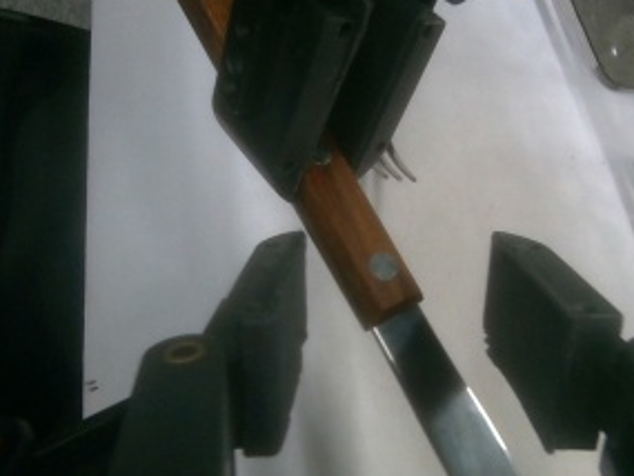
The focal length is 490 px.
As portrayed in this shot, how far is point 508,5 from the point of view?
24.5 cm

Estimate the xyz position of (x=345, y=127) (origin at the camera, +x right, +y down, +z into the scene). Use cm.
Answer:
(0.6, -2.4, 10.4)

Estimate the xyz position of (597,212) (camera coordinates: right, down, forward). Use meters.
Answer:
(0.126, -0.011, 0.207)

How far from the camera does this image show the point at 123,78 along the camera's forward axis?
0.162 m

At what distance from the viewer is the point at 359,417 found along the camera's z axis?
0.469ft

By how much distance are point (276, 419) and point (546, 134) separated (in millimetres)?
197

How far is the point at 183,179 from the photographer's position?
6.10 inches

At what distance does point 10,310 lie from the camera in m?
0.173

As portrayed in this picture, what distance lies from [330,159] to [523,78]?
16.9cm

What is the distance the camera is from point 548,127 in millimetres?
218

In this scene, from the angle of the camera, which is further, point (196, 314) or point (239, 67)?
point (196, 314)

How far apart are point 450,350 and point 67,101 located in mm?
189

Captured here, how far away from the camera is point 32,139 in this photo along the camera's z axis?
20.3 centimetres

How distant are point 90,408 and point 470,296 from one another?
12.2 cm

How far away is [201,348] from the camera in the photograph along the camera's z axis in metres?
0.067

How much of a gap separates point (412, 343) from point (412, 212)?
0.091 meters

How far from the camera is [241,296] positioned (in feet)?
0.250

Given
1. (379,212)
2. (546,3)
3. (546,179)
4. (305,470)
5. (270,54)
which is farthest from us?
(546,3)

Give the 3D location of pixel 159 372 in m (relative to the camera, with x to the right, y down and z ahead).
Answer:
(-0.020, 0.017, 0.063)

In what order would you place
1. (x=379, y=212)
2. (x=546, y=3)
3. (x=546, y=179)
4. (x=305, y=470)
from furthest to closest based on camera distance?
(x=546, y=3) > (x=546, y=179) > (x=379, y=212) > (x=305, y=470)

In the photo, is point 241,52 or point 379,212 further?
point 379,212

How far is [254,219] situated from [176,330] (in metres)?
0.042

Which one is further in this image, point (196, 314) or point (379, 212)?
point (379, 212)
